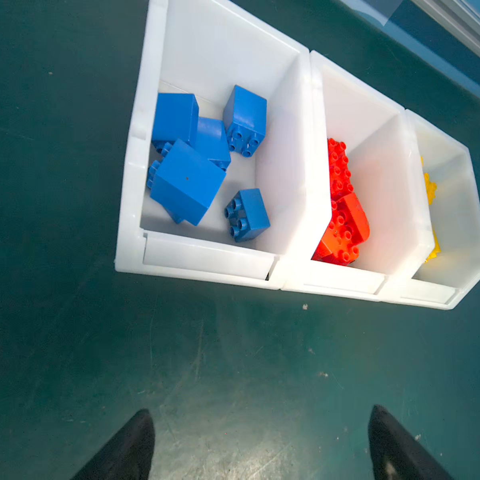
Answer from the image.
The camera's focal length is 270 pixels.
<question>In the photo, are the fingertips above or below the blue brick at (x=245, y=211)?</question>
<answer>In the photo, the fingertips are below the blue brick at (x=245, y=211).</answer>
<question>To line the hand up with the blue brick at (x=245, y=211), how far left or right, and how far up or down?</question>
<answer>Go 1.0 centimeters to the left and 2.1 centimeters up.</answer>
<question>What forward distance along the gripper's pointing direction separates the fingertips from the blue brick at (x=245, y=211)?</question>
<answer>Around 14.3 centimeters to go.</answer>
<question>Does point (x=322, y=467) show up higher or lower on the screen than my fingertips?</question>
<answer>Point (x=322, y=467) is lower in the image.</answer>
